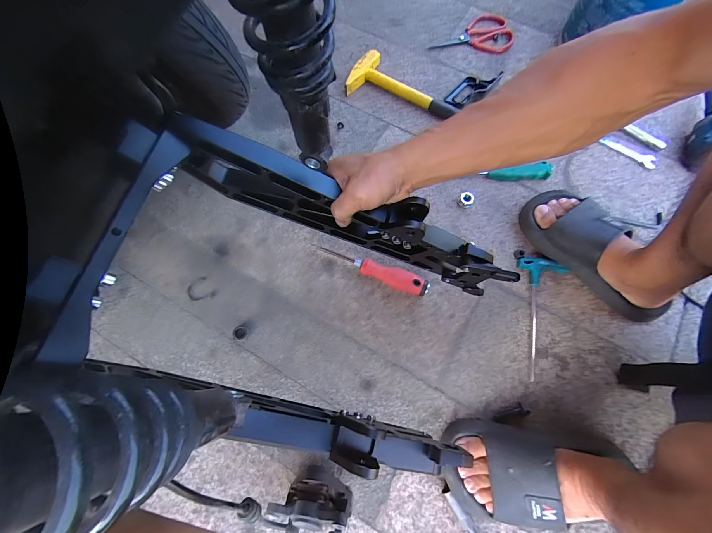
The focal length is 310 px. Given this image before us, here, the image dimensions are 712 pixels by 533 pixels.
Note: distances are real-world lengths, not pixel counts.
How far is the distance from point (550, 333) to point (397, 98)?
52.3 centimetres

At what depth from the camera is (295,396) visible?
46.4 centimetres

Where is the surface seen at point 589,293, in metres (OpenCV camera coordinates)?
(0.386, 0.045, 0.509)

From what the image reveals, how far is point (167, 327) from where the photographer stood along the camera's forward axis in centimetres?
49.5

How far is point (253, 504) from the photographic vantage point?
34.6 centimetres

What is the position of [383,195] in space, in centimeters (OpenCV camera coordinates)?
(2.8, -7.1, 30.9)

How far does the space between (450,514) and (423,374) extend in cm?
18.3

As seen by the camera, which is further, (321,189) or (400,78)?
(400,78)

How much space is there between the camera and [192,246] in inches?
21.23

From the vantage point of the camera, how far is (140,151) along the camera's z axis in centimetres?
26.2

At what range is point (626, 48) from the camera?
0.766ft

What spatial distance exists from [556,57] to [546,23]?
0.641 meters

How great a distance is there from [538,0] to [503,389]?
0.880m

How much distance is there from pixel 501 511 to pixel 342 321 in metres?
0.317

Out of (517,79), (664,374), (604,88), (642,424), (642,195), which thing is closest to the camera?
(604,88)

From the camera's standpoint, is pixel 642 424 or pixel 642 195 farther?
pixel 642 195

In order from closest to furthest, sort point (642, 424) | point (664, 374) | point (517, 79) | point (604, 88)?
point (604, 88)
point (517, 79)
point (664, 374)
point (642, 424)

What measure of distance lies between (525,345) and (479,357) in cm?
7.6

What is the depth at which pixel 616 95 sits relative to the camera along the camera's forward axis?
0.247 meters

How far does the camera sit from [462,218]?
55.5cm

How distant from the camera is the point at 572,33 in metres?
0.594

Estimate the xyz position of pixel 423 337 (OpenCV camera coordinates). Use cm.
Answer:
(10.8, 11.3, 49.1)

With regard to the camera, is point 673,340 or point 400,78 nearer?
point 673,340
